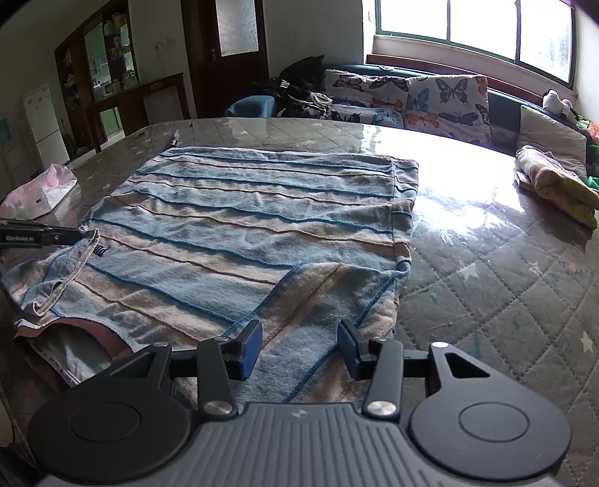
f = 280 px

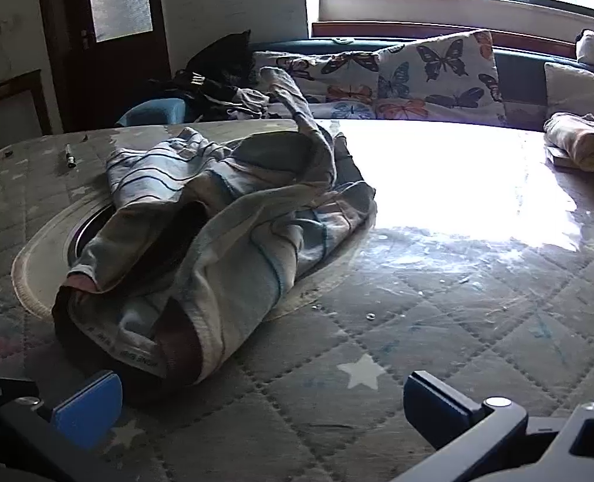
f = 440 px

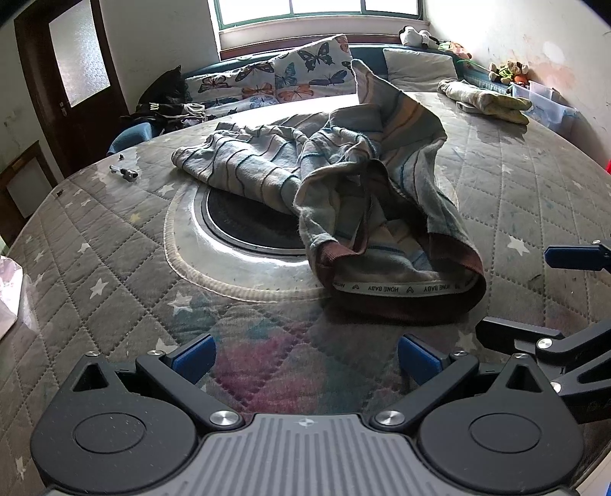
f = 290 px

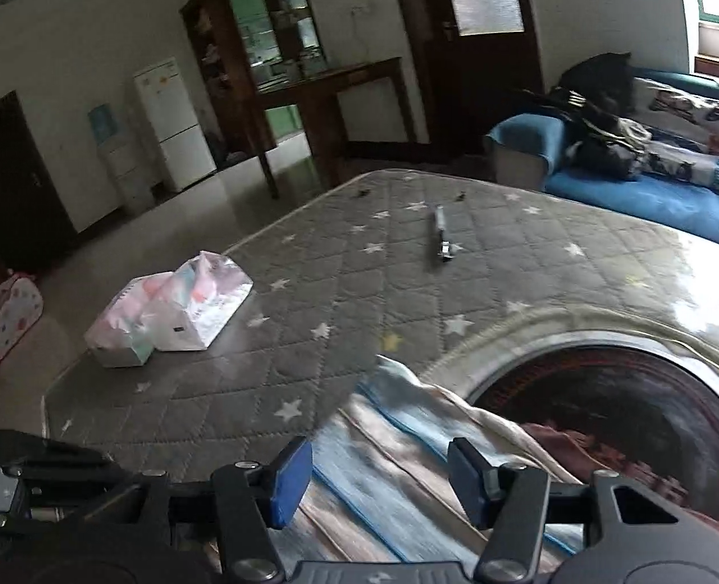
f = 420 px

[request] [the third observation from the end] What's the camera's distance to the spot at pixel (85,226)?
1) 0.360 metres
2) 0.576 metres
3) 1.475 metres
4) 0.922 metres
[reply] 1)
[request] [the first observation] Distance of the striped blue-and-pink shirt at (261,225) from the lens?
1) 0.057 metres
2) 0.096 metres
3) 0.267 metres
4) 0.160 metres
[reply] 3)
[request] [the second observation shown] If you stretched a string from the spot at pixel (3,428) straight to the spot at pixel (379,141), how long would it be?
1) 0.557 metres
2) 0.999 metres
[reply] 1)
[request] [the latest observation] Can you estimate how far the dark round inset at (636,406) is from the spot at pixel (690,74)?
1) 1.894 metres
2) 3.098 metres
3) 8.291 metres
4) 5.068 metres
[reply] 1)
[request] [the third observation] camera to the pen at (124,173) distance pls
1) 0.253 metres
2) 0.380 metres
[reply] 2)
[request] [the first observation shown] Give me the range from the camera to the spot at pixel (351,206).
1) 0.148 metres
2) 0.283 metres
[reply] 2)
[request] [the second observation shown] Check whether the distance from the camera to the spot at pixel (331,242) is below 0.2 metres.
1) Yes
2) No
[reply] 2)
